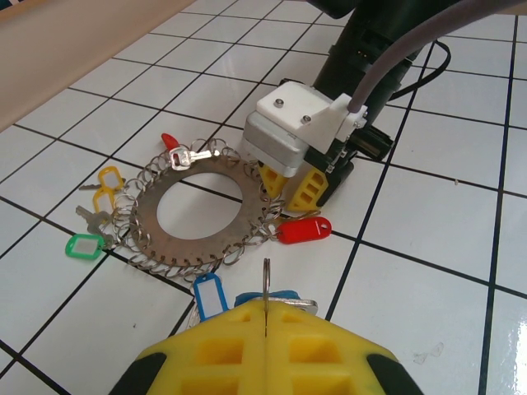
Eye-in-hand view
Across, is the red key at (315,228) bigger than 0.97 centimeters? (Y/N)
Y
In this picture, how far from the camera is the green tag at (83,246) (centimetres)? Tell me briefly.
Depth: 30.2 centimeters.
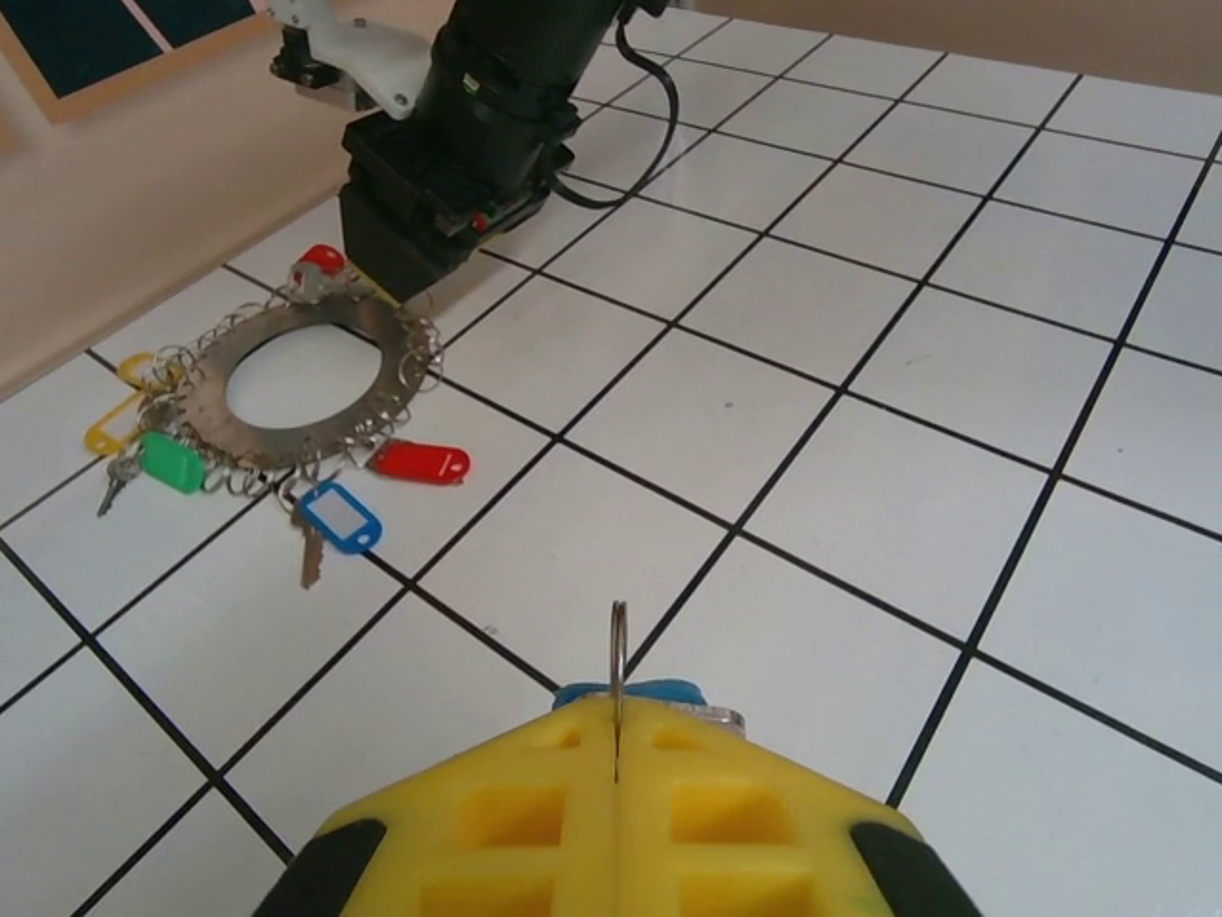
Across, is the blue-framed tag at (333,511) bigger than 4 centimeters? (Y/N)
N
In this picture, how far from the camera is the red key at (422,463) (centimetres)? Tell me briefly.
Depth: 36.1 centimeters.
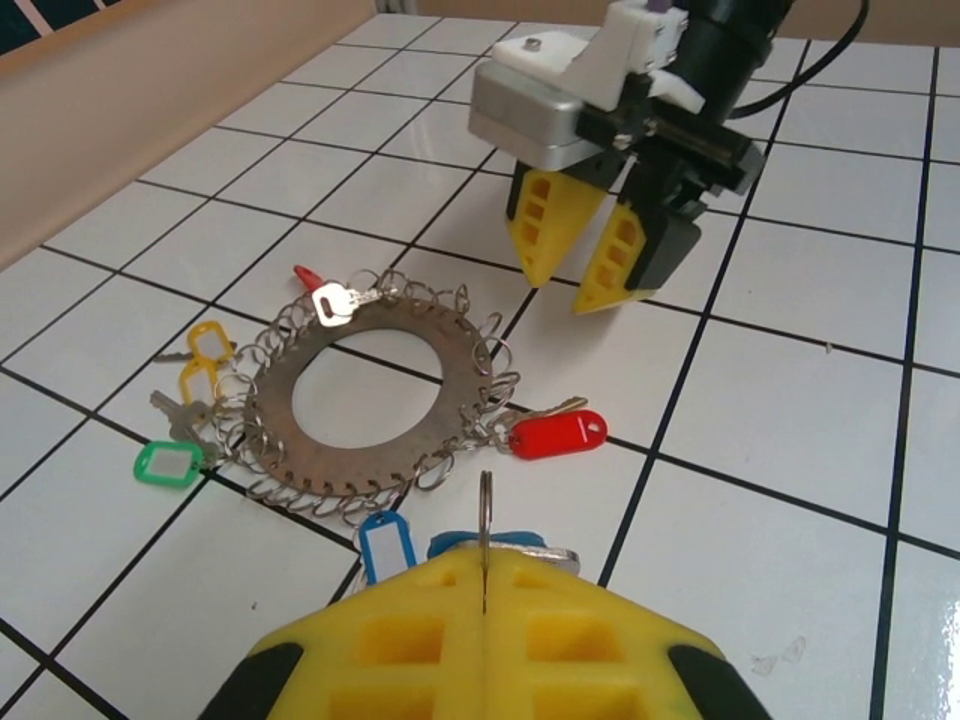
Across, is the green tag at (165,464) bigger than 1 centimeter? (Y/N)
Y
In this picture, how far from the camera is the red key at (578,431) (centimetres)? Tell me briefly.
Depth: 28.8 centimeters.
